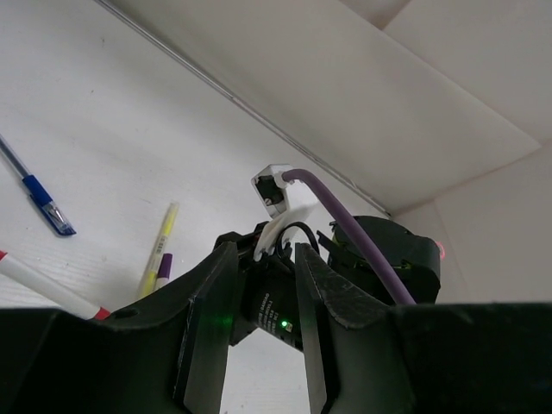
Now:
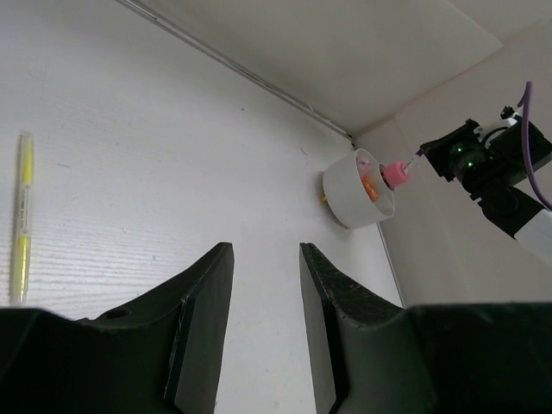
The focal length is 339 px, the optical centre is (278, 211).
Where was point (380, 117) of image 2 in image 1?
[419, 200]
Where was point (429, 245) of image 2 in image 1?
hidden
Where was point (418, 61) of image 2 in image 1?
[458, 153]
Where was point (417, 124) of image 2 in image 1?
[455, 210]
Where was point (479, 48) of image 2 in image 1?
[518, 147]
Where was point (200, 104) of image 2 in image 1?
[257, 168]
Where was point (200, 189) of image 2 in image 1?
hidden
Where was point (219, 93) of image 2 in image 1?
[274, 161]
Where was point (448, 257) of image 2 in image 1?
hidden
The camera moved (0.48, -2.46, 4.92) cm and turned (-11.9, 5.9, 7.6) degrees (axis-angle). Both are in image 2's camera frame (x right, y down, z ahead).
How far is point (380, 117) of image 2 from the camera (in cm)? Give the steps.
In image 1: (419, 200)
Lens distortion: small
Corrected for the turn = (419, 200) rotated by (11.9, -5.9, -7.6) degrees = (376, 113)
Parallax in x = 376 − 380 = -4 px, too small to triangulate
Estimated depth ≈ 93.8 cm
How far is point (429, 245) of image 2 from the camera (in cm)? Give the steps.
In image 1: hidden, so can't triangulate
Estimated depth ≈ 82.5 cm
